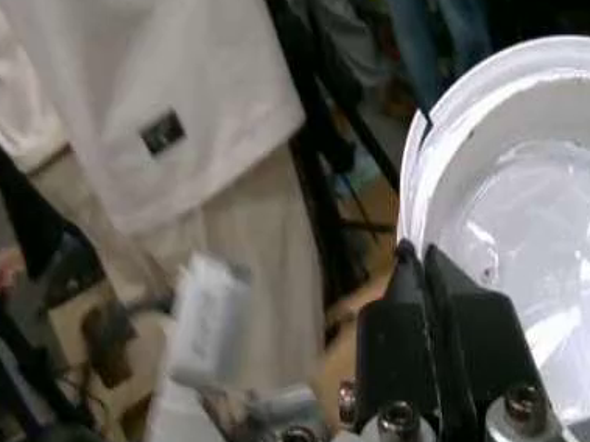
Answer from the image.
- Can you tell how far the surface at <178, 30> is from the camera, in centimeters? Round it. Don't use digits.
- sixty-one centimetres
- I need the actual distance from the surface at <178, 30> to the surface at <143, 89>, not the on-screen one. (in centimeters) Round it. Don't use digits.
- seven centimetres
- Give me the direct distance from the surface at <226, 238> to the surface at <341, 25>. (in centimeters) Round it. Don't use digits.
- two hundred twenty-eight centimetres
- Work out how far the surface at <226, 238> is from the camera's viewpoint. (in centimeters) Round it. Don't use digits.
- sixty-seven centimetres
- Give me the range from the camera to the surface at <143, 157>. (in centimeters) Round it. Don't use digits.
- sixty-five centimetres
- Measure the surface at <257, 67> to the surface at <276, 357>, straight line. (in centimeters) Round it. Don't use digits.
- thirty centimetres
